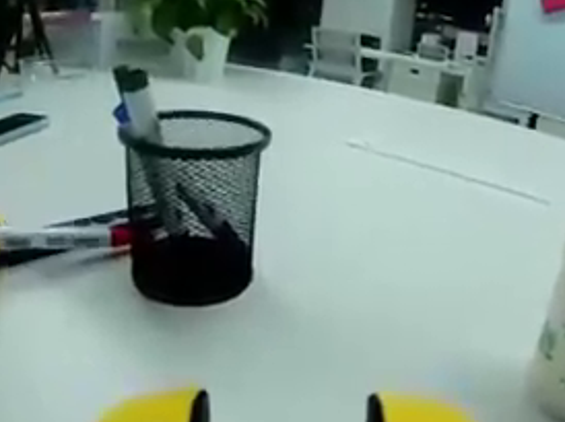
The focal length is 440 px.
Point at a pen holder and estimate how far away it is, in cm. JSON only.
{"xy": [192, 180], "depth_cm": 21.5}
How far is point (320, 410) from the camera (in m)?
0.182
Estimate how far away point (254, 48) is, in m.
5.167
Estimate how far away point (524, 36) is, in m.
1.127
